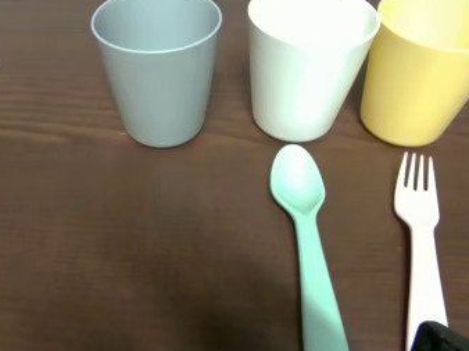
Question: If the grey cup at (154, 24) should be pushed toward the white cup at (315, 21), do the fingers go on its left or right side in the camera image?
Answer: Left

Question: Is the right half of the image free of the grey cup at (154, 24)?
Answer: Yes

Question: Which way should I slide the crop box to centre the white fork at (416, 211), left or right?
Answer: Right

